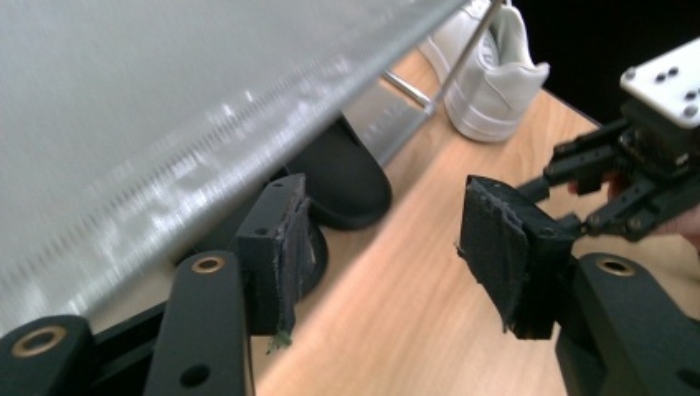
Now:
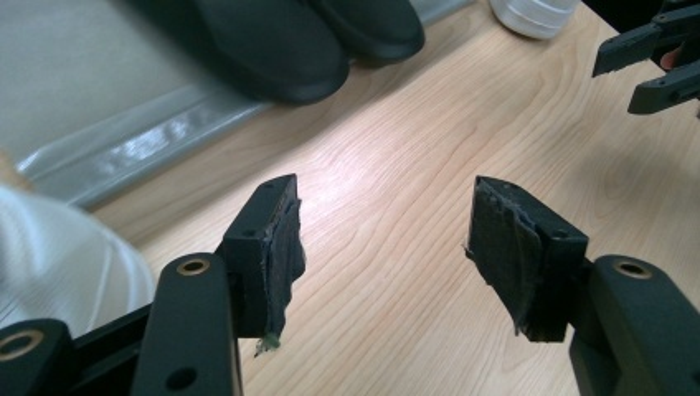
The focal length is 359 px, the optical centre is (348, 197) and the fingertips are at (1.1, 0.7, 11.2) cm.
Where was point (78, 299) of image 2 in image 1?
out of view
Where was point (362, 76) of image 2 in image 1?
[340, 234]
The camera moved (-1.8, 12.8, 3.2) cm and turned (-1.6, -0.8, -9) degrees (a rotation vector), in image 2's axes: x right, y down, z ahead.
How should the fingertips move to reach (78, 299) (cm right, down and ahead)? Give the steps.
Match in image 1: out of view, so can't triangulate
Estimated depth ≈ 12.9 cm
Right of the camera = (x − centre x) × depth ÷ focal length = (78 − 348) × 12.9 ÷ 359 = -9.7 cm
Down from the camera = (y − centre y) × depth ÷ focal length = (299 − 197) × 12.9 ÷ 359 = 3.7 cm
Offset = (right, down, depth) − fingertips = (-9.7, 3.7, 12.9) − (1.1, 0.7, 11.2) = (-10.8, 3.0, 1.7) cm
If I closed now, would that point be between the fingertips? no
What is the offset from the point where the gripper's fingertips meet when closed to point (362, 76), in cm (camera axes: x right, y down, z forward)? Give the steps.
Match in image 1: (340, 234)
Lens distortion: small
Corrected for the turn = (340, 234) rotated by (1.6, 0.8, 9) degrees = (340, 223)
Shift in y = 223 − 76 = 147 px
Pixels from centre = 223 − 197 = 26 px
Depth = (focal length × move down − pixels from centre × move ahead) ÷ shift = (359 × 12.8 − 26 × 3.2) ÷ 147 = (4595.2 − 83.2) ÷ 147 = 4512 ÷ 147 = 30.7 cm
Right of the camera = (x − centre x) × depth ÷ focal length = (362 − 348) × 30.7 ÷ 359 = 1.2 cm
Down from the camera = (y − centre y) × depth ÷ focal length = (76 − 197) × 30.7 ÷ 359 = -10.3 cm
Offset = (right, down, depth) − fingertips = (1.2, -10.3, 30.7) − (1.1, 0.7, 11.2) = (0.1, -11.0, 19.5) cm
If I closed now, would that point be between the fingertips? no
